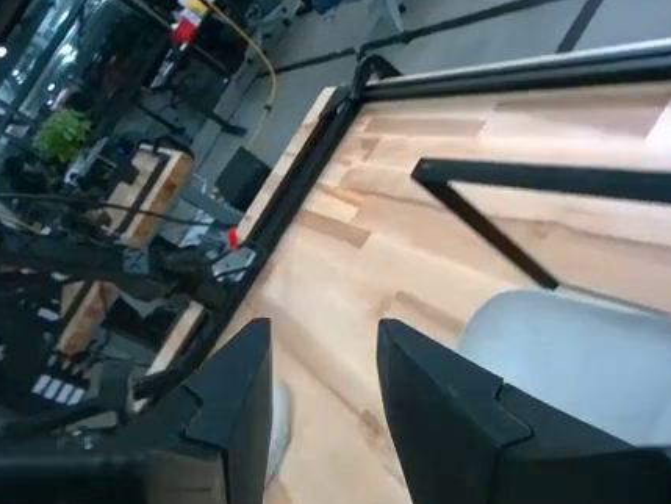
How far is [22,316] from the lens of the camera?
1.757 metres

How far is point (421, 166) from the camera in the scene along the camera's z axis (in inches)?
10.11

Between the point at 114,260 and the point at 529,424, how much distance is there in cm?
66.3

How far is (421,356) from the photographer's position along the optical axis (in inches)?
3.41

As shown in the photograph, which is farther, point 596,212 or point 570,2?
point 570,2

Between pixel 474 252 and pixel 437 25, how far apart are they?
2489mm

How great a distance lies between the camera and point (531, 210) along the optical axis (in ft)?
1.439

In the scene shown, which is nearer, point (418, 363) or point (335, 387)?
point (418, 363)

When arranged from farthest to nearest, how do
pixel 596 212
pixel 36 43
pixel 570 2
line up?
pixel 36 43, pixel 570 2, pixel 596 212

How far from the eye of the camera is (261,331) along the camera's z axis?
9.6 centimetres

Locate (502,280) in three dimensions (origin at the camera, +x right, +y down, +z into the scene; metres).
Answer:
(0.133, 0.023, 0.424)

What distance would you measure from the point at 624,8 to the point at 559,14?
0.271m

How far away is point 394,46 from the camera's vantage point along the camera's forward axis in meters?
2.901

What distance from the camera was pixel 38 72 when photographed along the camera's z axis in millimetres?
4016

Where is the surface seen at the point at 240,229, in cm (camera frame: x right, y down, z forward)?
(-16.5, -3.9, 86.7)

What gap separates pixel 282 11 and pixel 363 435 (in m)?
4.948

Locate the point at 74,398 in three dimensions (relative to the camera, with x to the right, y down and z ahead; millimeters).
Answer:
(-930, 521, 1731)

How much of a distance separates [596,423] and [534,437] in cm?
21.8

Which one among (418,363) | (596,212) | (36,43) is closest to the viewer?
(418,363)

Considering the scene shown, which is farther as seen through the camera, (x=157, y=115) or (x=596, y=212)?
(x=157, y=115)

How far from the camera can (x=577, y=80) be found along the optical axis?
18.39 inches

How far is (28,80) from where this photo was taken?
400.1 centimetres

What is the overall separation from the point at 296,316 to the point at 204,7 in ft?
13.493
